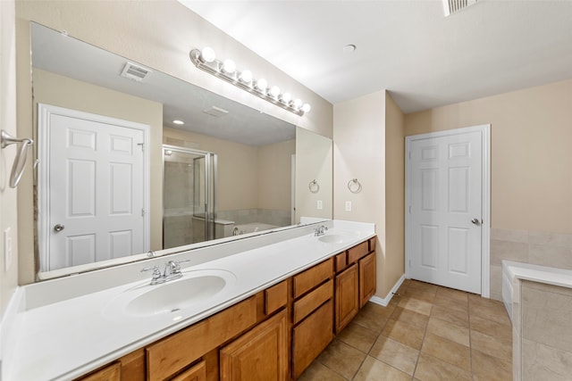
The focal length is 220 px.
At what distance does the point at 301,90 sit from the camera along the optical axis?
7.39 feet

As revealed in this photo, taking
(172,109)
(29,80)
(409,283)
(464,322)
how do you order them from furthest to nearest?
1. (409,283)
2. (464,322)
3. (172,109)
4. (29,80)

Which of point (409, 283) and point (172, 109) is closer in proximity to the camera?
point (172, 109)

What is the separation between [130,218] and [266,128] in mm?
1232

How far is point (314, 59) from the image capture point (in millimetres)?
1829

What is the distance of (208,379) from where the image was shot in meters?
0.88

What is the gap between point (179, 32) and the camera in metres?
1.29

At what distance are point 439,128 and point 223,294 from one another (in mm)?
3155

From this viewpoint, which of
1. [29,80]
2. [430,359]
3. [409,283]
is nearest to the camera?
[29,80]

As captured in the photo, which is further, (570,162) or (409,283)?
(409,283)

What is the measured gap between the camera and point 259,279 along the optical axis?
3.81 ft

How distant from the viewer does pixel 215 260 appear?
145 cm

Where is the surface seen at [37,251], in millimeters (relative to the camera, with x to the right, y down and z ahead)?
(-997, 244, 891)

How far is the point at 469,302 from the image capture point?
2461mm

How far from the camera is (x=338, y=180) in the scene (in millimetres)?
2676

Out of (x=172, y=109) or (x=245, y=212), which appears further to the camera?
(x=245, y=212)

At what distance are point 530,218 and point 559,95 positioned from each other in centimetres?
124

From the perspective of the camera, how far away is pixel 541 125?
227cm

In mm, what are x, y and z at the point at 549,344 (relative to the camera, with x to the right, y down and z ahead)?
(1116, 656, 939)

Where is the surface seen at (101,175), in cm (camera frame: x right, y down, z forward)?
(-87, -7, 105)

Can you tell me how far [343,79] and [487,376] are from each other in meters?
2.56

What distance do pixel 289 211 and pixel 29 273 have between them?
1693 millimetres

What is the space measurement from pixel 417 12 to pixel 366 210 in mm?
1720
